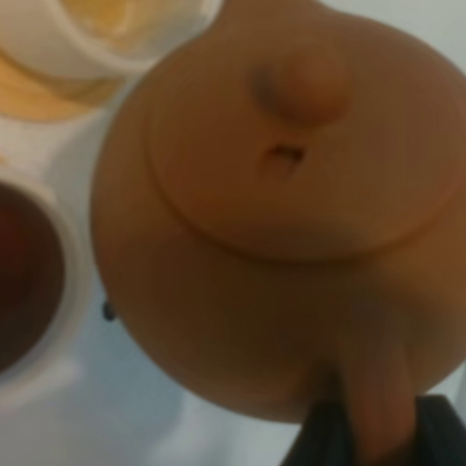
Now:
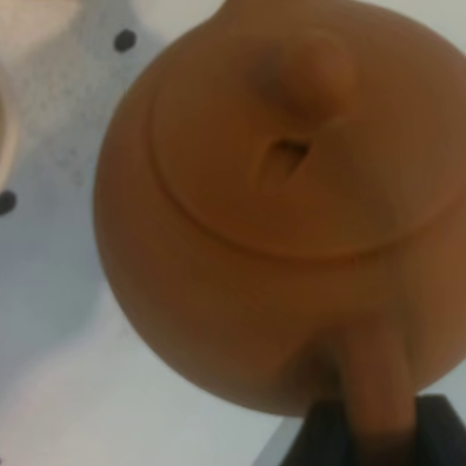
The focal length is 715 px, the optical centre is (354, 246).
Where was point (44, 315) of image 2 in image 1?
[183, 399]
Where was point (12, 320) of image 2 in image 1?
[156, 412]
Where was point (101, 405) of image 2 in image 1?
[266, 465]
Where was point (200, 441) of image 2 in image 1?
out of view
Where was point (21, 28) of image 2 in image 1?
[70, 151]
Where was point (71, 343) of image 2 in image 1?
[217, 416]
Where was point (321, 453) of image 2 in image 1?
on the gripper
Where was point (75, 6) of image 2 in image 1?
[110, 114]
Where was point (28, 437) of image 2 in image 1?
out of view
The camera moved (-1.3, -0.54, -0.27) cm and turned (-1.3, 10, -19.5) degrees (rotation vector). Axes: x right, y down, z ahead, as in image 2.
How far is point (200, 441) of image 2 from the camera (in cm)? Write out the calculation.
In image 1: out of view, so can't triangulate
Depth ~ 37.2 cm
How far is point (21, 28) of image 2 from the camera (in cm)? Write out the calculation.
In image 1: (70, 151)
Lens distortion: small
Corrected for the turn = (70, 151) rotated by (1.3, -10, 19.5) degrees = (-29, 6)
Shift in x = -29 - 21 = -50 px
Pixels from centre = -29 - 354 = -383 px
Depth = (focal length * move right - pixels from centre * move ahead) / shift = (715 * (-1.3) - (-383) * (-0.27)) / (-50) = (-929.5 - 103.41) / (-50) = -1032.91 / (-50) = 20.7 cm
